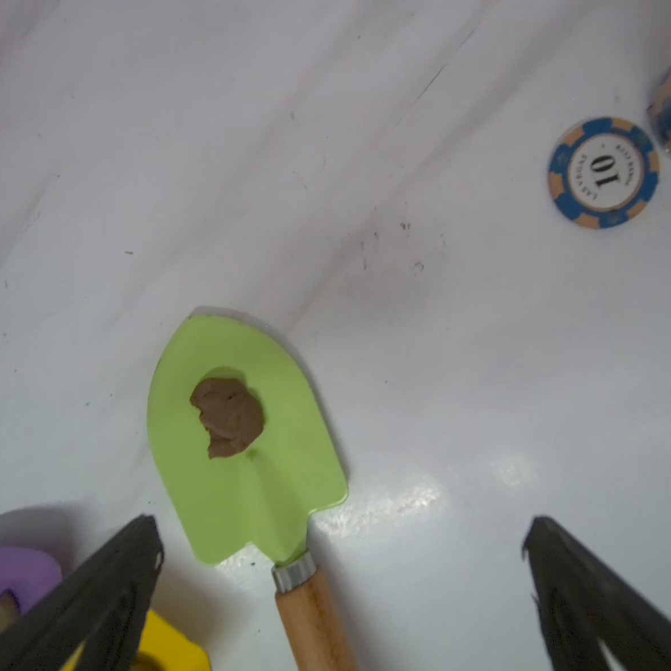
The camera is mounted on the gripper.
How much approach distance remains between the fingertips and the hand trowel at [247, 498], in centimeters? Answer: 5.6 centimeters
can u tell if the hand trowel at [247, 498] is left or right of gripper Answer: left
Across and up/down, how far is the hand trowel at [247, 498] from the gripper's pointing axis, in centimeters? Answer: left: 4.1 centimeters / down: 5.0 centimeters
